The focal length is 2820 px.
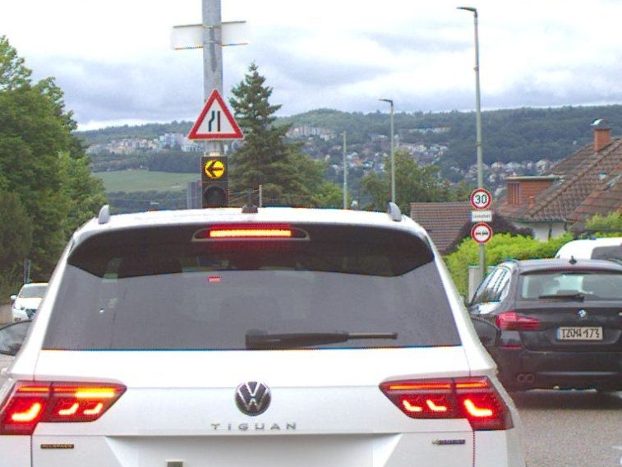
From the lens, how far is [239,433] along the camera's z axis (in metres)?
8.56

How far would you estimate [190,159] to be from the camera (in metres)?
40.6

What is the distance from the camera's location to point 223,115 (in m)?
40.7

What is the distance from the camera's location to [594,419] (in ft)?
83.7

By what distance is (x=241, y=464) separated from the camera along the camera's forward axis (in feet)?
28.2

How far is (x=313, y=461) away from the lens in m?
8.62

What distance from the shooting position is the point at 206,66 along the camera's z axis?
4079 cm

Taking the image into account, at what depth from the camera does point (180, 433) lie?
857 centimetres
